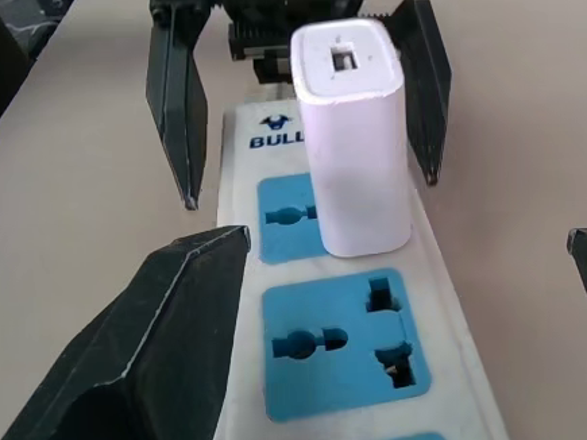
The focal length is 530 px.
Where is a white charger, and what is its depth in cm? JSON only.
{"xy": [350, 135], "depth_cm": 11.8}
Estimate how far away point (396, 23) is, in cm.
20.1
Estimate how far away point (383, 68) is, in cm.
12.1
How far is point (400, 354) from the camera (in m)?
0.117
